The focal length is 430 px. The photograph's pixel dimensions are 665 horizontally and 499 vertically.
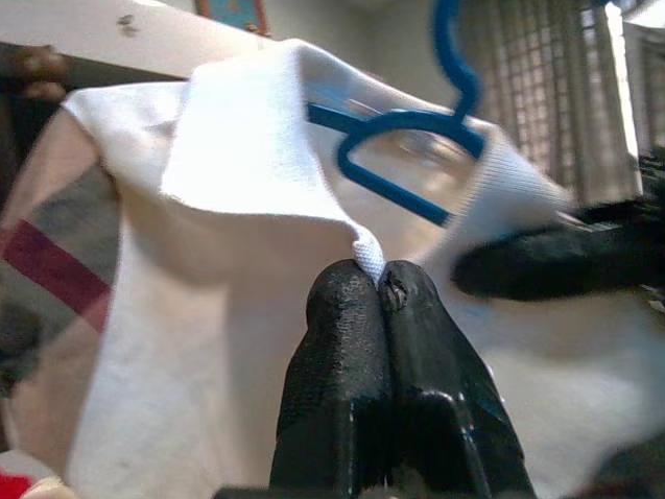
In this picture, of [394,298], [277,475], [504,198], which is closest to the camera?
[277,475]

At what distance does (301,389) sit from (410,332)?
0.02 metres

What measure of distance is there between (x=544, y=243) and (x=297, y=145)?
89mm

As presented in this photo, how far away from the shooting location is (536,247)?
0.465 ft

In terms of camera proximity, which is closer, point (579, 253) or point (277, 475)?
point (277, 475)

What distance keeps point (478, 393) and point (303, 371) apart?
2.6 cm

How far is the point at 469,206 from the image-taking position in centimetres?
13.9

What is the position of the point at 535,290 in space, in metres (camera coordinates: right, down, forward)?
(0.069, 0.014, 0.144)

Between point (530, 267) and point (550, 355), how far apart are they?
0.132 ft

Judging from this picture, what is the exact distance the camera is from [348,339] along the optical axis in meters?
0.07

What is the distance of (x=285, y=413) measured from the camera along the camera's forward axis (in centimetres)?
6.2

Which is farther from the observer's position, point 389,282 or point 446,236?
point 446,236

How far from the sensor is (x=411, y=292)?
0.08 m

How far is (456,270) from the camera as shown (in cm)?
15.0

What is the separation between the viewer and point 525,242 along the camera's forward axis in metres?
0.14

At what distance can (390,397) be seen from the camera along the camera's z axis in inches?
2.43

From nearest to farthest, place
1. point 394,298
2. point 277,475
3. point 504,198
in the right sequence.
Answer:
point 277,475
point 394,298
point 504,198

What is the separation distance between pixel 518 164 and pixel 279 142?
7.7cm

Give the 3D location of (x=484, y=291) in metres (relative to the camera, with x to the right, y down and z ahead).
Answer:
(0.054, 0.015, 0.149)

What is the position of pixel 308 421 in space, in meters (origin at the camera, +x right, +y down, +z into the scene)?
(-0.003, 0.024, 0.058)

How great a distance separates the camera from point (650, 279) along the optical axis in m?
0.14
